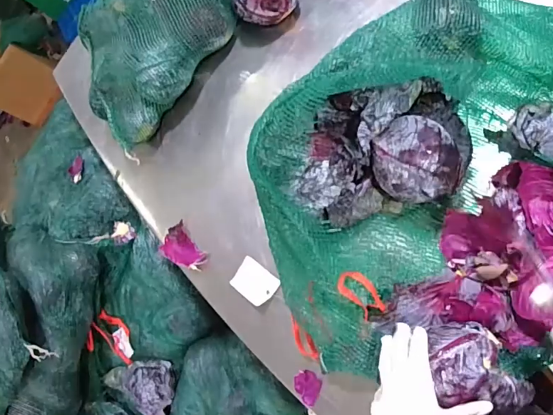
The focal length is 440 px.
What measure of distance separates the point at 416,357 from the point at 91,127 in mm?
828

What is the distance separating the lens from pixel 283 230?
1.680 ft

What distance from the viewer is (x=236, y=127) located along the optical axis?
71.9 cm

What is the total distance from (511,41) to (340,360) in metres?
0.458

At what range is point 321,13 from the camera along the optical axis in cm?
72.6

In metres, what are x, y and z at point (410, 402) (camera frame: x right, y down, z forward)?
(0.123, 0.191, 0.384)

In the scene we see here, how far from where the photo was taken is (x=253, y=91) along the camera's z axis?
728mm

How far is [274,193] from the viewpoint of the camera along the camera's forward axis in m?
0.491

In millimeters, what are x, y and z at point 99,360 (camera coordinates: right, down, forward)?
(-471, 344, 996)

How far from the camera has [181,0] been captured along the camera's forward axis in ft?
2.263

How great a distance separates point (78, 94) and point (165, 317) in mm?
575

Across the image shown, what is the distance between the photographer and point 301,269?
515 millimetres

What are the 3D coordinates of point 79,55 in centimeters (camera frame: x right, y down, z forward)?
(-56.1, -40.6, 105.2)

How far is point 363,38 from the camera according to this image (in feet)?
1.735

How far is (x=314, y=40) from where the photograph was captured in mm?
715
